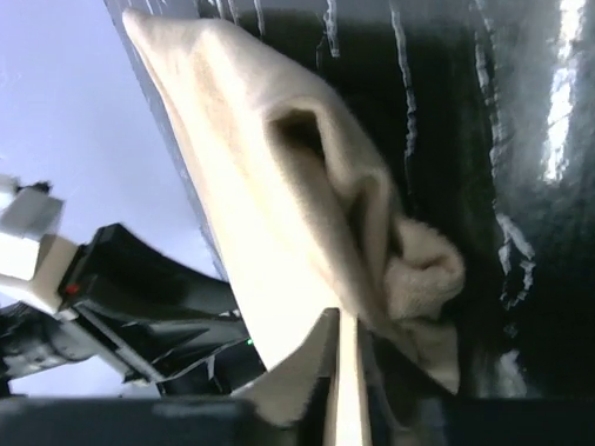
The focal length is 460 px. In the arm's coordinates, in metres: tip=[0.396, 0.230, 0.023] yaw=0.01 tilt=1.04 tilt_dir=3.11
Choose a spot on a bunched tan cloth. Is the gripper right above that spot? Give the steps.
Bunched tan cloth: at (278, 181)
Spot straight below the gripper: (385, 297)
Offset right in the image: about -0.023 m
Offset up in the image: about 0.042 m
Image right, in the arm's axes = (cos(yaw), sin(yaw)) = (cos(0.01), sin(0.01)) = (1.000, 0.010)
Image up, in the arm's axes = (-sin(yaw), cos(yaw)) = (-0.010, 1.000)
Move = offset right * image right + offset up * image up = -0.023 * (1.000, 0.010) + 0.042 * (-0.010, 1.000) = (-0.023, 0.042) m
Target = tip + move = (0.396, 0.230) + (-0.023, 0.042) = (0.373, 0.272) m
Distance to move = sqrt((-0.023)^2 + 0.042^2) = 0.048 m
Lined up (within 0.02 m)? 0.048 >= 0.02, so no
